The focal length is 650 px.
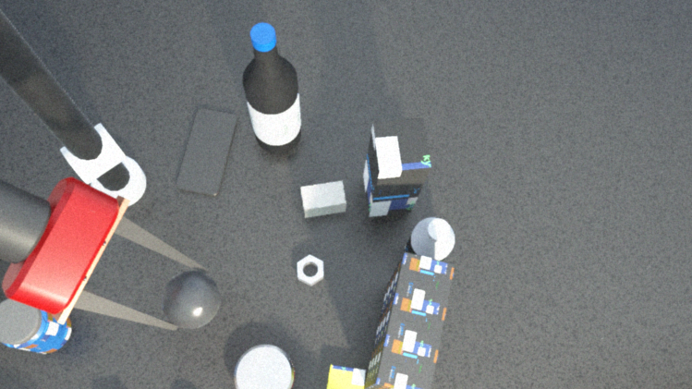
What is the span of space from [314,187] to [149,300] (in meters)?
0.30

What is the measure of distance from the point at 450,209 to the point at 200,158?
41.0 centimetres

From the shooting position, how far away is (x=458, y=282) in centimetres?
101.1

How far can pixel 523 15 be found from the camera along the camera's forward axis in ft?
3.83

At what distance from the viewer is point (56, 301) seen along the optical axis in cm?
55.1

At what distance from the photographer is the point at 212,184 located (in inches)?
40.89

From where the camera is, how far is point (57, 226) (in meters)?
0.54

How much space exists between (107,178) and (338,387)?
0.45m

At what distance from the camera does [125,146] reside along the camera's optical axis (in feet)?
3.48

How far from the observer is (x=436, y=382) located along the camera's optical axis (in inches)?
37.92

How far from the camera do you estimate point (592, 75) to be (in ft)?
3.72

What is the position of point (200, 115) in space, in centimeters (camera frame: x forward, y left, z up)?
(107.5, 24.0, 12.9)

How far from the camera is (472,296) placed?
100.5 cm

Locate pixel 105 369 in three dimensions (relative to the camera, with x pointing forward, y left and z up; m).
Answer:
(0.953, 0.350, -0.255)

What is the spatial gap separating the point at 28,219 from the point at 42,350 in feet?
1.56

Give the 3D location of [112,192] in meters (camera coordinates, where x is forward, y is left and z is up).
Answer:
(1.001, 0.358, 0.003)
